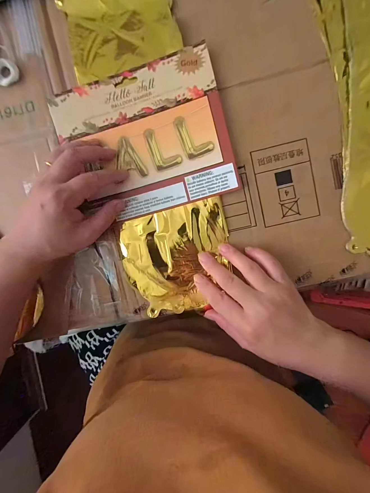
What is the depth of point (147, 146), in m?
0.250
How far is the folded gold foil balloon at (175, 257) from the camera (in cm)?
26.8
